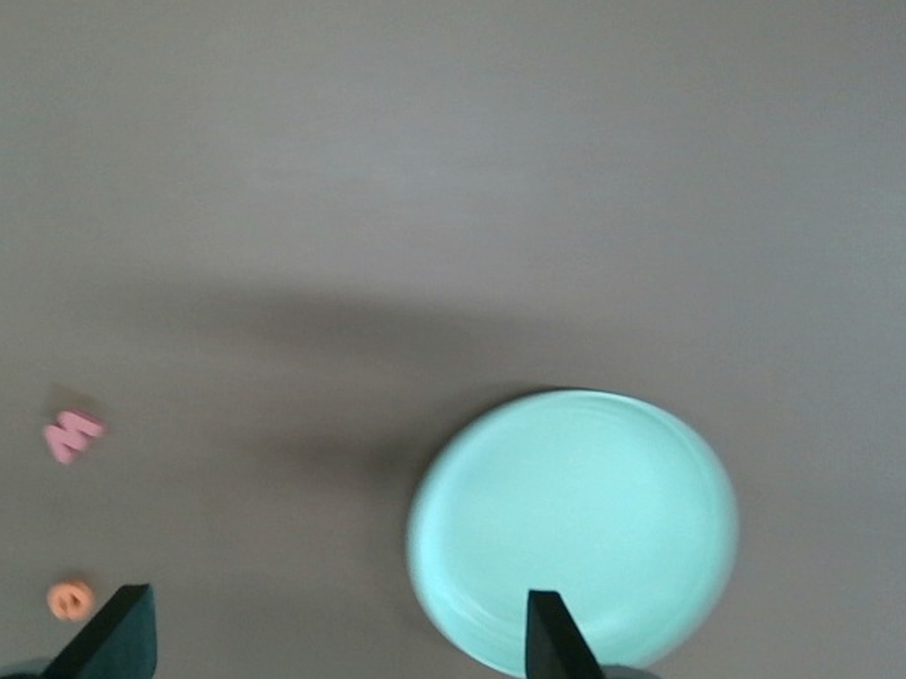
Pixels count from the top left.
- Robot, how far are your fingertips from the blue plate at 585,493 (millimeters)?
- The separation between the fingertips and the blue plate at 585,493 measures 282 mm.
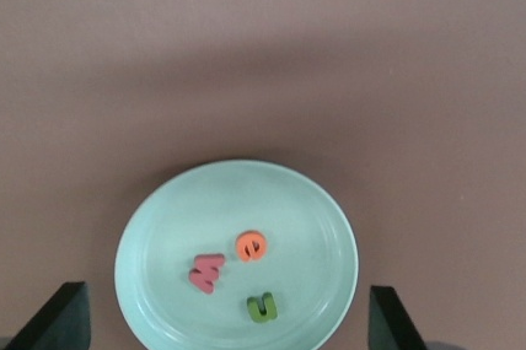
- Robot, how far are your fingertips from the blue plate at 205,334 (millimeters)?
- The separation between the fingertips and the blue plate at 205,334 measures 285 mm.
